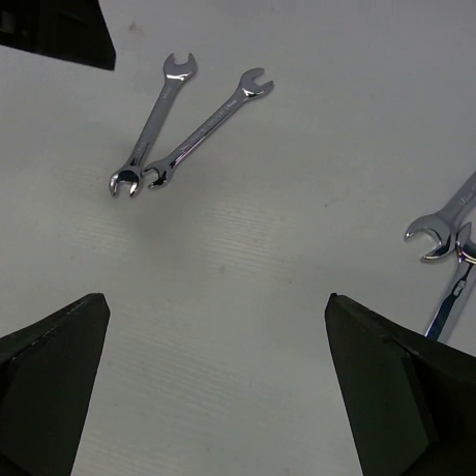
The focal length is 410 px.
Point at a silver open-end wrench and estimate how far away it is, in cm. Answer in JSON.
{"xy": [248, 90], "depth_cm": 36.1}
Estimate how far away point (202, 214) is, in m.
0.34
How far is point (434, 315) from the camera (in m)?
0.28
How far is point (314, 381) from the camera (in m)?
0.28
